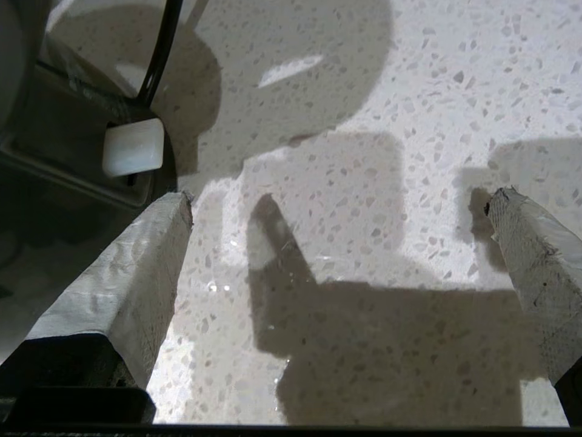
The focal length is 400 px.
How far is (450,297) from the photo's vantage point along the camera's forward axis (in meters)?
0.140

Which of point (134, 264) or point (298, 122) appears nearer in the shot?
point (134, 264)

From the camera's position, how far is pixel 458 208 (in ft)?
0.481

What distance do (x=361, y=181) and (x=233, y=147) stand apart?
0.064 meters

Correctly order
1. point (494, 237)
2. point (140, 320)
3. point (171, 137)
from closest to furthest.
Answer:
1. point (140, 320)
2. point (494, 237)
3. point (171, 137)

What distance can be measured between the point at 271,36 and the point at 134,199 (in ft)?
0.352

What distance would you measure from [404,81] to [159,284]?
0.130 metres

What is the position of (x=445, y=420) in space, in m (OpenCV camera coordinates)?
(0.052, 0.068, 0.129)

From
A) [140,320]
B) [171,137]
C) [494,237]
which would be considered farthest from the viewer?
[171,137]

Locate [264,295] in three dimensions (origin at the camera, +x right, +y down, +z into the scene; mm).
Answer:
(-11, 32, 164)

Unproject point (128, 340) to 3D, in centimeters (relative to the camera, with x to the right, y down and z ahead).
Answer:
(-3.4, 2.6, 8.4)

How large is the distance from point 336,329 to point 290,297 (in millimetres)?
23

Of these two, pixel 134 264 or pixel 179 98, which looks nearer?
pixel 134 264

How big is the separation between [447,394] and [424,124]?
0.338ft

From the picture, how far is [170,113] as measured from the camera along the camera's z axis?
0.207 metres

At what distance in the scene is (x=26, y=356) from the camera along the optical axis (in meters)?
0.071

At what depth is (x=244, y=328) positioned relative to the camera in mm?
163

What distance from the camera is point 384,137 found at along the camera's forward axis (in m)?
0.164

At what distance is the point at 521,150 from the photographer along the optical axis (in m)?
0.145

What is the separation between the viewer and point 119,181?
0.148 m

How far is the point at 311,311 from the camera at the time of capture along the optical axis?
6.11 inches

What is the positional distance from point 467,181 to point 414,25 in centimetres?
7.7
